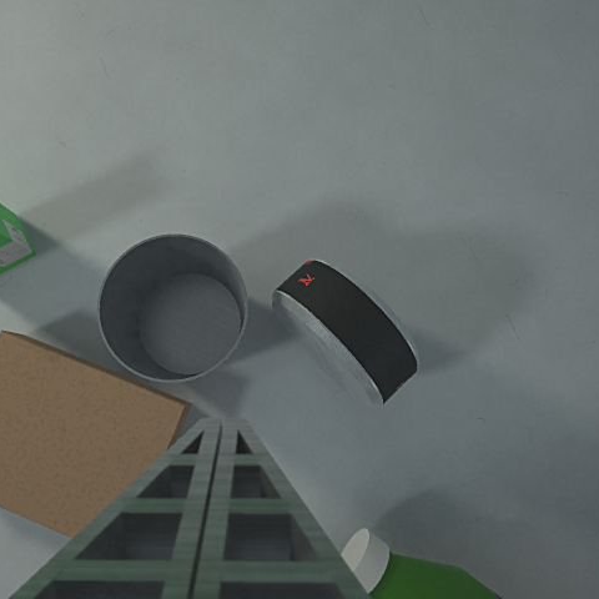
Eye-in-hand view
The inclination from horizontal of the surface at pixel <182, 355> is 0 deg.
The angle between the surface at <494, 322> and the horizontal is 0 deg.
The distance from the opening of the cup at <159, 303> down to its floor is 6.7 cm.
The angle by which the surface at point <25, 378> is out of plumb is 90 deg.
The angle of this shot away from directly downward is 12 deg.
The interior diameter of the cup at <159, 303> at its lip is 7.2 cm.
